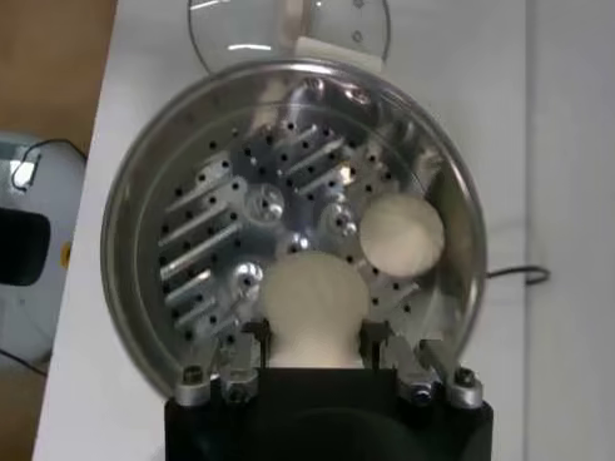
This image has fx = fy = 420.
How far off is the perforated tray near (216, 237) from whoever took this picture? 37 cm
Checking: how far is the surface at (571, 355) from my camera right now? 48 cm
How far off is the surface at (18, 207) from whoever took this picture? 99 cm
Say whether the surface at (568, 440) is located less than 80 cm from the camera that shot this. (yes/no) yes
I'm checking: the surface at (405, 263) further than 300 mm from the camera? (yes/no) yes
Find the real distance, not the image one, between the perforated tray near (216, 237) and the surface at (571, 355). 42 cm
